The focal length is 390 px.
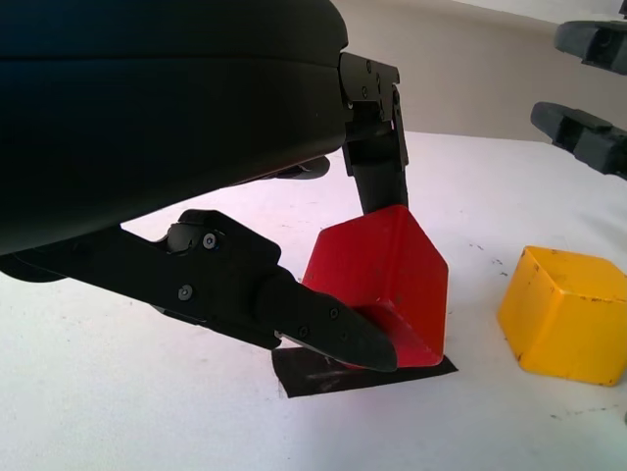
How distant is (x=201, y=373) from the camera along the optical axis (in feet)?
0.51

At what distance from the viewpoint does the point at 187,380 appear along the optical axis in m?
0.15

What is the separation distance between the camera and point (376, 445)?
0.14m

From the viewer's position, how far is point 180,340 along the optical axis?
166 millimetres

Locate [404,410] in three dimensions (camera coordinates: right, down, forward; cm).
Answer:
(3.6, 7.1, 15.1)

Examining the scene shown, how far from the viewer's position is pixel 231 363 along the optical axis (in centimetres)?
16.0

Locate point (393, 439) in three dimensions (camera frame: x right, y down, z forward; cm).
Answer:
(3.0, 7.6, 14.0)

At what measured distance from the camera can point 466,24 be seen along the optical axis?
0.46 metres

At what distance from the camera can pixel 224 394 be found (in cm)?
14.7

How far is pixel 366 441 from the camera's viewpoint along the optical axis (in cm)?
13.9

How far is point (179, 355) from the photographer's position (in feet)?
0.53
